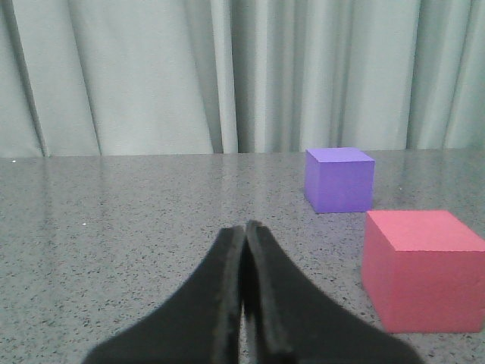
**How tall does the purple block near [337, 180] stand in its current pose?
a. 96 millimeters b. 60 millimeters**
b

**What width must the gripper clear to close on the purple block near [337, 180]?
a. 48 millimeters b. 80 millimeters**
b

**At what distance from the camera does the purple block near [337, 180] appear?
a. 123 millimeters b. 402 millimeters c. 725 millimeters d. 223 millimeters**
b

